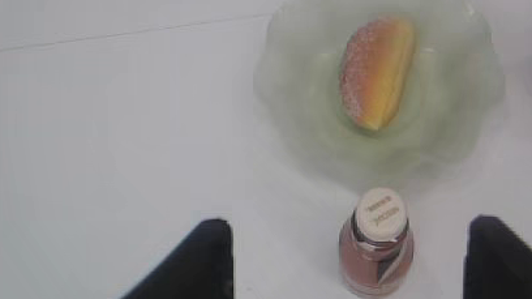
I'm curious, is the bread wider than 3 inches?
Nope.
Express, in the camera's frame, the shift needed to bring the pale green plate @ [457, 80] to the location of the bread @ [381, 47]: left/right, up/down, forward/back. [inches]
2.9 inches to the left, 1.1 inches up, 1.2 inches back.
